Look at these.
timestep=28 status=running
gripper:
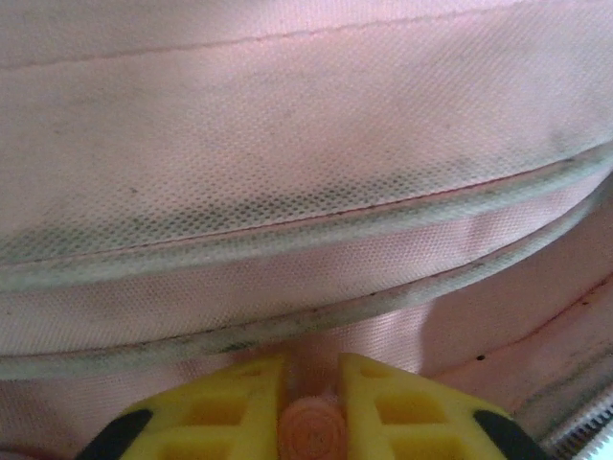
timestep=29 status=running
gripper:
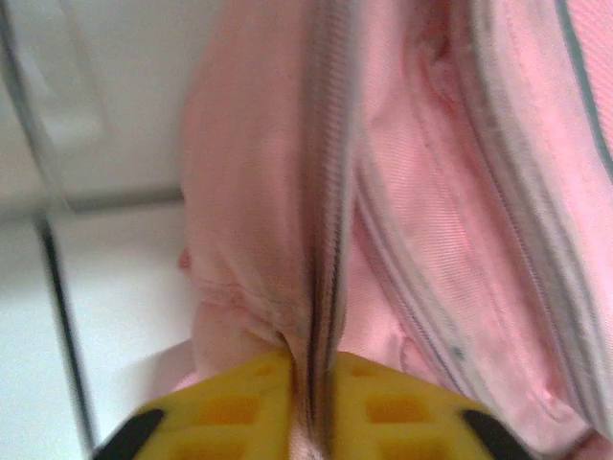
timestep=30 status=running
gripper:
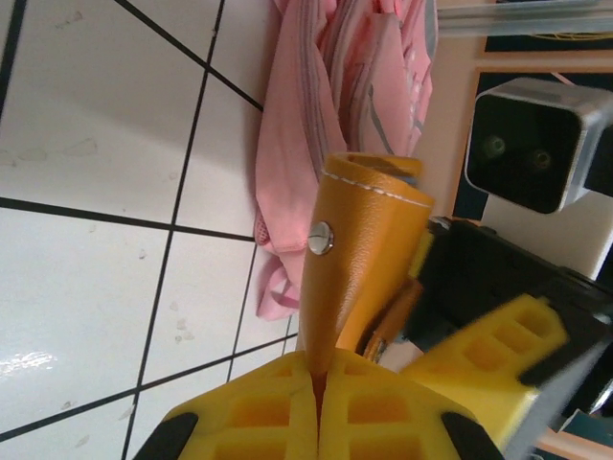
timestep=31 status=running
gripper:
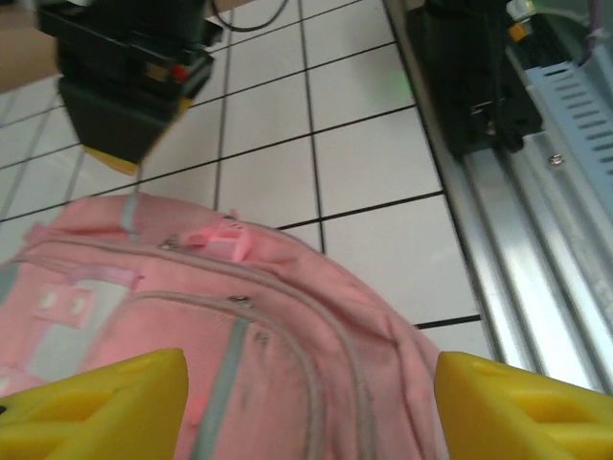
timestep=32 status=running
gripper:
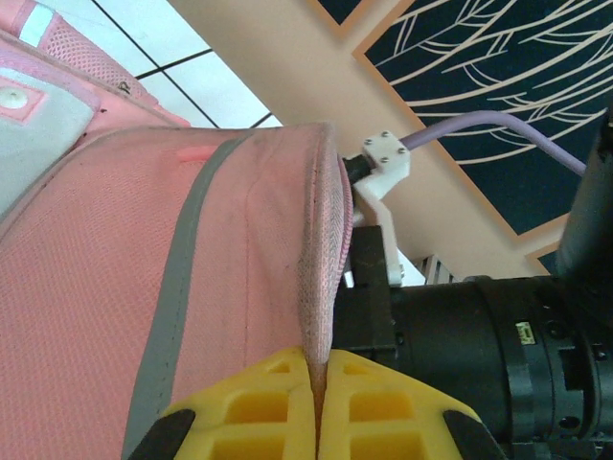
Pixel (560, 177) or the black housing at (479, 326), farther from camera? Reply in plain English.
Between pixel (560, 177) and the black housing at (479, 326), the greater distance from the camera belongs to pixel (560, 177).
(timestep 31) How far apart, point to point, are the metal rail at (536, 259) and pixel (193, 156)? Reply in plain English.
The direct distance between the metal rail at (536, 259) and pixel (193, 156) works out to 33.0 centimeters.
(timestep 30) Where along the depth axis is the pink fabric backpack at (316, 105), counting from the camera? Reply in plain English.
Measured from the camera, the pink fabric backpack at (316, 105) is 25.8 centimeters away.
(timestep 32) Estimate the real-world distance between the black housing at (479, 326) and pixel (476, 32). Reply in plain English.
The direct distance between the black housing at (479, 326) and pixel (476, 32) works out to 38.2 centimeters.
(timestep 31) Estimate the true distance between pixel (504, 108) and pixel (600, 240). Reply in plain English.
The Euclidean distance from pixel (504, 108) to pixel (600, 240) measures 12.1 centimeters.
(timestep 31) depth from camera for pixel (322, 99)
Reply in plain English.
Pixel (322, 99) sits 38.8 centimeters from the camera.
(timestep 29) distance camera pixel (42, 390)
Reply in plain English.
The distance between the lens and pixel (42, 390) is 11.8 centimeters.
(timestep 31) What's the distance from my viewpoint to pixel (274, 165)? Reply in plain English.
Pixel (274, 165) appears at a camera distance of 36.3 centimeters.
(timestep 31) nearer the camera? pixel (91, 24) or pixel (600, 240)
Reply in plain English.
Weighing pixel (91, 24) against pixel (600, 240) for camera distance, the nearer is pixel (91, 24).
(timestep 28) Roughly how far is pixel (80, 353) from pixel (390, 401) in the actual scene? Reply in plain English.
The 3D distance between pixel (80, 353) and pixel (390, 401) comes to 6.2 centimeters.
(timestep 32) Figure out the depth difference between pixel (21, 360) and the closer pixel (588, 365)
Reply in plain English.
Behind pixel (588, 365), at a greater camera distance, sits pixel (21, 360), by 4.4 centimeters.
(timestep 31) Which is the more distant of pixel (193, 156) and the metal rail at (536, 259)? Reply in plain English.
Given pixel (193, 156) and the metal rail at (536, 259), the farther one from the lens is pixel (193, 156).
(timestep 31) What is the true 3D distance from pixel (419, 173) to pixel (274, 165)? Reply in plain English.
The estimated distance from pixel (274, 165) to pixel (419, 173) is 13.5 centimeters.
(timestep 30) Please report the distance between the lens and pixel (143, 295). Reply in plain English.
In camera coordinates, pixel (143, 295) has a depth of 21.8 centimeters.
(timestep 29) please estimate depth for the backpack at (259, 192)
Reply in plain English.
Along the camera's viewing axis, the backpack at (259, 192) is 10.1 centimeters out.
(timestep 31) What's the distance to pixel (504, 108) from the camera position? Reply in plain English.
The estimated depth of pixel (504, 108) from the camera is 29.5 centimeters.
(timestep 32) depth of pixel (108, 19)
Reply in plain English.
The distance between the lens and pixel (108, 19) is 36.2 centimeters.
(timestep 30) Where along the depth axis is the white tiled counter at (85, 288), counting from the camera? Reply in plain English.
Looking through the camera, the white tiled counter at (85, 288) is about 18.4 centimeters away.
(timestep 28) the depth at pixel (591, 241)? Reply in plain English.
The picture puts pixel (591, 241) at a depth of 9.9 centimeters.
